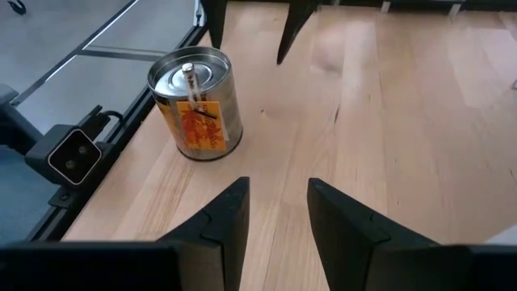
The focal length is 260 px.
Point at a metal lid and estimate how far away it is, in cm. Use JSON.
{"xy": [208, 60], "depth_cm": 24.4}
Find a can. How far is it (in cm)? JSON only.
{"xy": [191, 75], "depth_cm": 22.1}
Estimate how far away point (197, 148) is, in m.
0.27
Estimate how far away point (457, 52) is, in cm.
36.4
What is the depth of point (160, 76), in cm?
24.2
